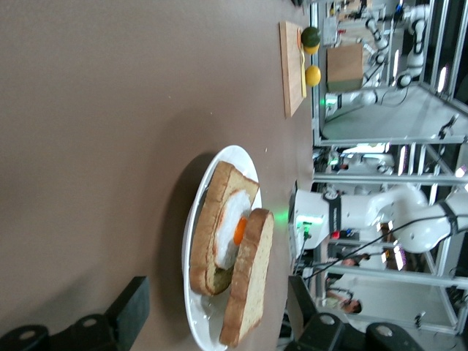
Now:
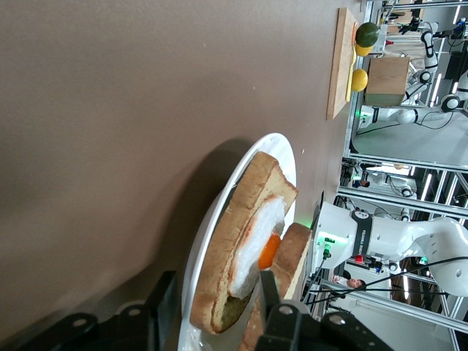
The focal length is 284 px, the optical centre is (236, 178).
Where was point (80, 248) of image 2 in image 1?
[116, 239]
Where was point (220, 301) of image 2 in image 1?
[210, 270]
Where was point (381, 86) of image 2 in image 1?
[340, 73]
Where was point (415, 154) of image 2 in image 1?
[381, 132]
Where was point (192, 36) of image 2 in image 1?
[161, 94]
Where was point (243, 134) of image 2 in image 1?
[208, 149]
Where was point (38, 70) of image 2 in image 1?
[84, 143]
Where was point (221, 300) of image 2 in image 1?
[211, 269]
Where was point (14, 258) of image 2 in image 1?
[86, 245]
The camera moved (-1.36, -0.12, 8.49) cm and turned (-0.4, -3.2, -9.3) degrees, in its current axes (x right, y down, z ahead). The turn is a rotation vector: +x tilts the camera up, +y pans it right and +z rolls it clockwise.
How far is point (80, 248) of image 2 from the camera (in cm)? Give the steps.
Match in image 1: (116, 239)
Lens distortion: small
Corrected for the turn = (116, 239) rotated by (0.4, 3.2, 9.3) degrees = (127, 217)
Disparity in x = 127 − 80 = 47 px
Pixels from centre = 127 − 236 = -109 px
Depth = (focal length × move right − pixels from centre × move ahead) ÷ disparity = (284 × (-1.36) − (-109) × 8.49) ÷ 47 = (-386.24 − (-925.41)) ÷ 47 = 539.17 ÷ 47 = 11.5 cm
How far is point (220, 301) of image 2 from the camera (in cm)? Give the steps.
Match in image 1: (210, 270)
Lens distortion: small
Corrected for the turn = (210, 270) rotated by (0.4, 3.2, 9.3) degrees = (212, 263)
Disparity in y = 263 − 301 = -38 px
Pixels from centre = 263 − 178 = 85 px
Depth = (focal length × move down − pixels from centre × move ahead) ÷ disparity = (284 × (-0.12) − 85 × 8.49) ÷ (-38) = (-34.08 − 721.65) ÷ (-38) = -755.73 ÷ (-38) = 19.9 cm
